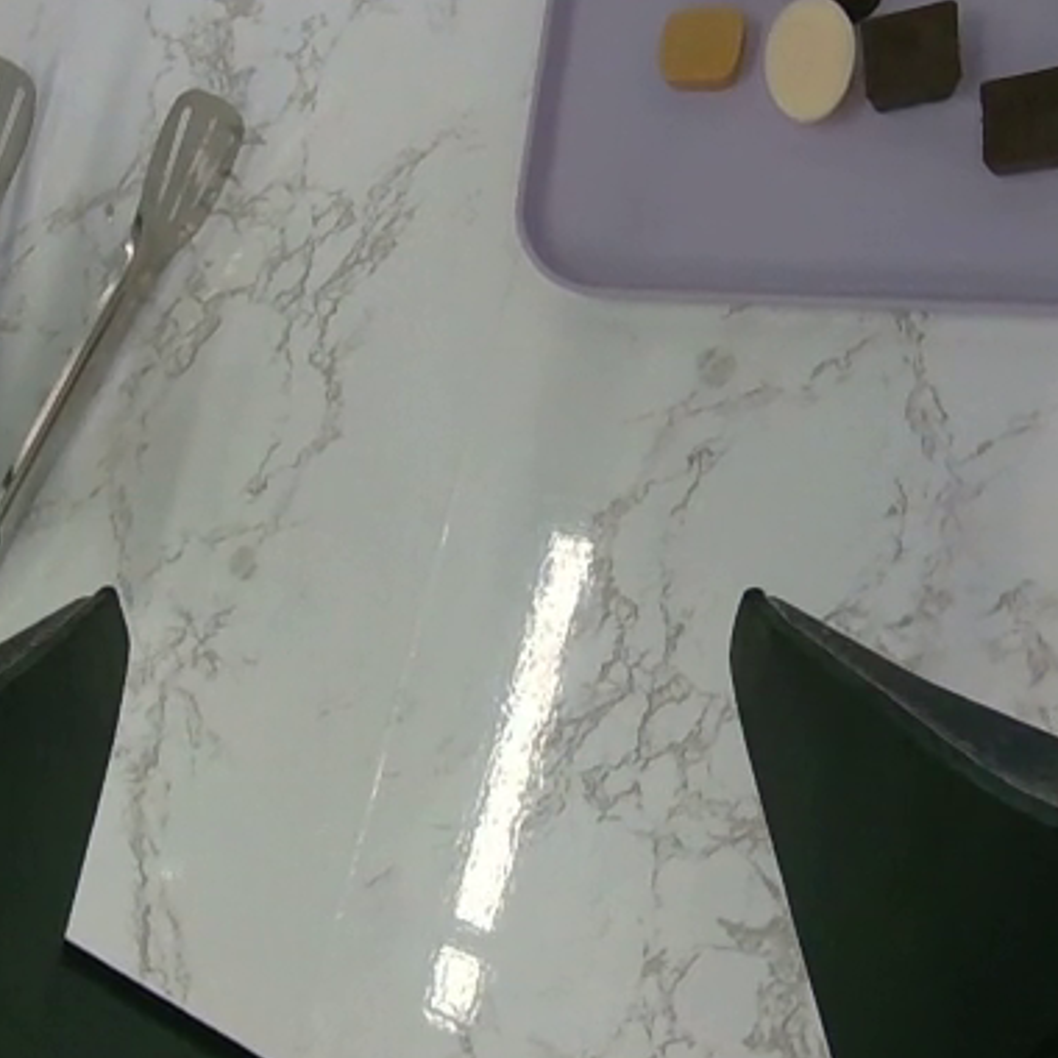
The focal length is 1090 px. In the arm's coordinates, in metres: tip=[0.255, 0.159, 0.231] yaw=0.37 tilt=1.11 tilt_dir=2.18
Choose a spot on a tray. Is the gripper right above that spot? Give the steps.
Tray: at (661, 190)
Spot straight below the gripper: (729, 657)
Offset right in the picture ≈ -0.012 m
Offset up in the picture ≈ 0.157 m
Picture right, in the arm's axes = (cos(yaw), sin(yaw)) = (cos(0.37), sin(0.37)) = (0.932, 0.362)
Picture up, in the arm's axes = (-sin(yaw), cos(yaw)) = (-0.362, 0.932)
Move = offset right × picture right + offset up × picture up = -0.012 × (0.932, 0.362) + 0.157 × (-0.362, 0.932) = (-0.068, 0.142) m
Target = tip + move = (0.255, 0.159) + (-0.068, 0.142) = (0.187, 0.301) m
Distance to move = √((-0.068)² + 0.142²) = 0.157 m
Lined up (within 0.02 m)? 0.157 ≥ 0.02, so no
